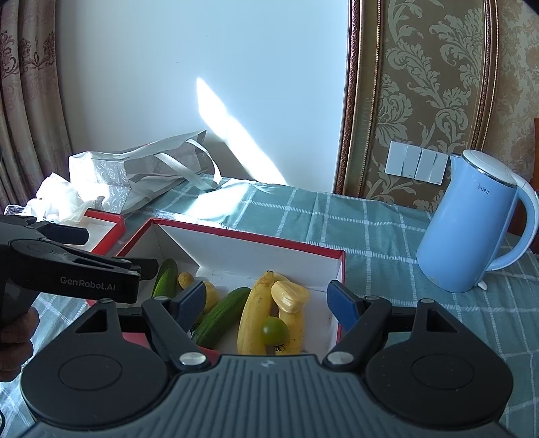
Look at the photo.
How far is it from the green tomato at x=275, y=330 over to the banana at x=256, y=313 (mm)?

44

Can you estimate how wide the green tomato actually is (mm)?

31

